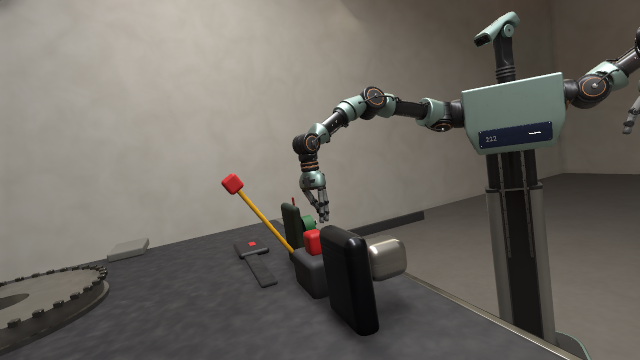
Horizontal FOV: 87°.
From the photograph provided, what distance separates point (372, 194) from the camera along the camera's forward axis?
196.63 inches

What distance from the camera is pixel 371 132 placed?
4948 mm

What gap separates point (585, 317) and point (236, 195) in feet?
11.638

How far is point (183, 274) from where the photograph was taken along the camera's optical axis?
1426 mm

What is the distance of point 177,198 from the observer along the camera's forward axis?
4.029 meters

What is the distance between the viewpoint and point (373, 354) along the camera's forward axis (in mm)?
703

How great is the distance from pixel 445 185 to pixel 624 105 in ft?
10.315

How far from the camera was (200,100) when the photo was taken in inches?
160.64

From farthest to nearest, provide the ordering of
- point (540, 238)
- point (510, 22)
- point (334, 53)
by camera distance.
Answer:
point (334, 53), point (540, 238), point (510, 22)

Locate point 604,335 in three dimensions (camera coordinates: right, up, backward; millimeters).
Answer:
(1557, -851, -1837)

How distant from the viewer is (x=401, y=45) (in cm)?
507.7

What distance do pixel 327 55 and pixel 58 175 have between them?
351.7 cm

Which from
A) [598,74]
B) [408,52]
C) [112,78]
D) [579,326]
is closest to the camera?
[598,74]

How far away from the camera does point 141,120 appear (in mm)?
3859

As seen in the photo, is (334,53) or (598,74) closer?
(598,74)

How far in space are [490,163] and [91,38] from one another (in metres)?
4.179

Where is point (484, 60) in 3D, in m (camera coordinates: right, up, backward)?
(2.783, 2.021, -5.678)

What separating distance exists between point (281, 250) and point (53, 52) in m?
3.700

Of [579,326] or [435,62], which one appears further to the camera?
[435,62]

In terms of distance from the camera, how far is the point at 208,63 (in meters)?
4.097

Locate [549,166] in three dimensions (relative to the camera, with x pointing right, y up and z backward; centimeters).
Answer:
(434.6, 25.6, -635.6)

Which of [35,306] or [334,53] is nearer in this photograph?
[35,306]

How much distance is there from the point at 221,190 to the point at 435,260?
262.3cm
